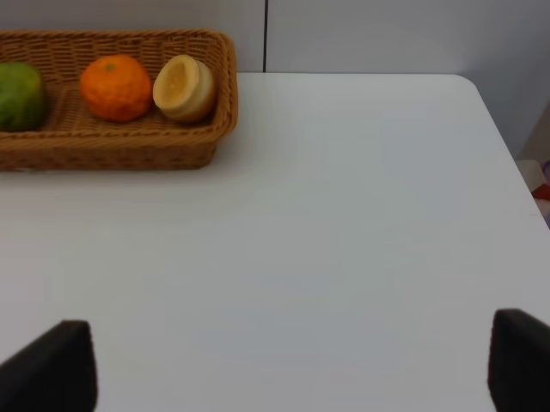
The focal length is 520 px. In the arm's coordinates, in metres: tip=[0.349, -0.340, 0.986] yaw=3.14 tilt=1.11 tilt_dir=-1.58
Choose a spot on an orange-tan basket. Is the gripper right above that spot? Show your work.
Orange-tan basket: at (113, 150)
Going straight down, the gripper lands: below the image
Error right in the image ~ -0.157 m
Error up in the image ~ 0.325 m
Image right, in the arm's axes = (cos(yaw), sin(yaw)) = (cos(3.14), sin(3.14)) = (-1.000, 0.002)
Image up, in the arm's axes = (-sin(yaw), cos(yaw)) = (-0.002, -1.000)
Move = error right * image right + error up * image up = -0.157 * (-1.000, 0.002) + 0.325 * (-0.002, -1.000) = (0.156, -0.325) m
Target = tip + move = (0.349, -0.340) + (0.156, -0.325) = (0.505, -0.665) m
Distance to move = sqrt(0.156**2 + (-0.325)**2) = 0.361 m
Lined up (within 0.02 m)? 0.361 >= 0.02, so no
